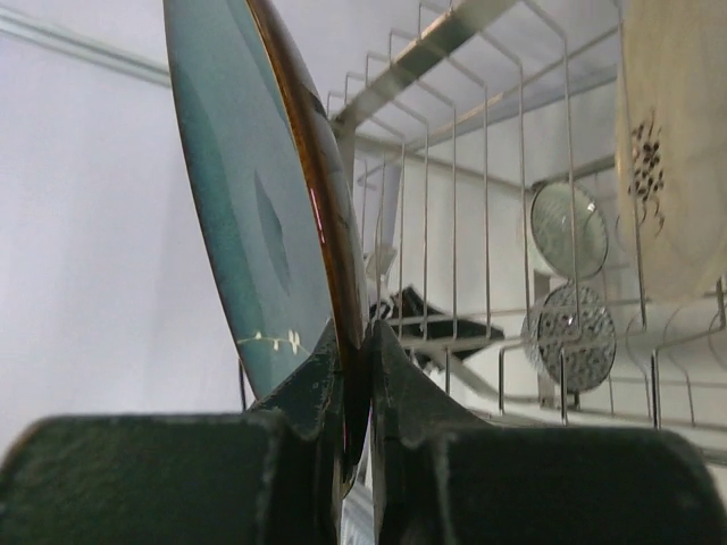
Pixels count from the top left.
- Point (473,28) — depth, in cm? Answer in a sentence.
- The camera depth at point (473,28) is 29.4 centimeters.
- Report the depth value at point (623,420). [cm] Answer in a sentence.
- The distance from the camera to point (623,420) is 50.8 centimeters.
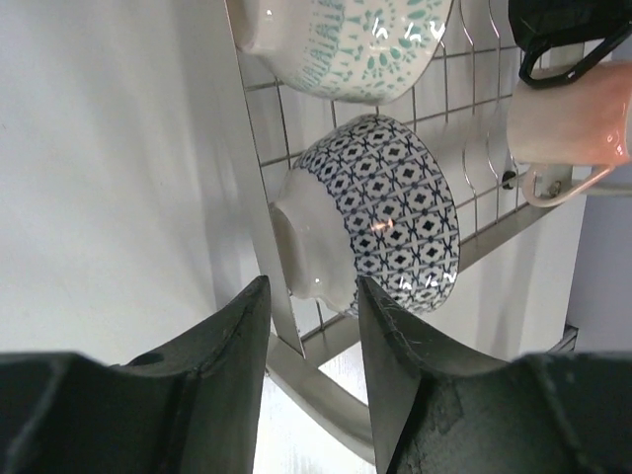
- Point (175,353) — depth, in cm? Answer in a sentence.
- The camera depth at point (175,353) is 7.8 centimeters.
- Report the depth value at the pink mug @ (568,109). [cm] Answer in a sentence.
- The distance from the camera to the pink mug @ (568,109) is 31.4 centimeters.
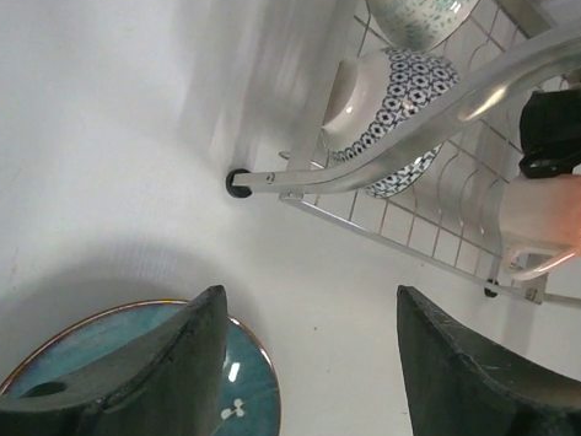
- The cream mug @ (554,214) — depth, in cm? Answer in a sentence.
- The camera depth at the cream mug @ (554,214) is 46.2 centimeters.
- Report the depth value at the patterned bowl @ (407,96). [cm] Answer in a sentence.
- The distance from the camera to the patterned bowl @ (407,96) is 30.9 centimeters.
